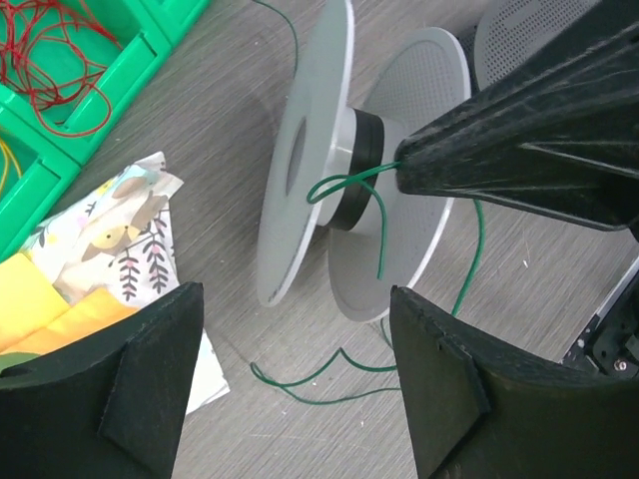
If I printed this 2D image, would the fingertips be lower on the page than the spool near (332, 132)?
yes

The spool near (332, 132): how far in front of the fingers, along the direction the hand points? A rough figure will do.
about 8 centimetres

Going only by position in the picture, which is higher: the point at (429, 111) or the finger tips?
the point at (429, 111)

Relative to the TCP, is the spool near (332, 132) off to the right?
yes

